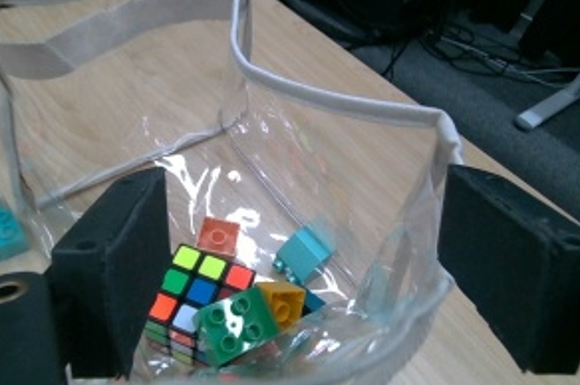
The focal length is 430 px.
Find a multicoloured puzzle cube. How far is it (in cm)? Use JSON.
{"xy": [205, 276], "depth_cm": 27.8}
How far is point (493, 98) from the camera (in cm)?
163.2
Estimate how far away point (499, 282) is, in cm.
7.8
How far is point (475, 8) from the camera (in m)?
2.003
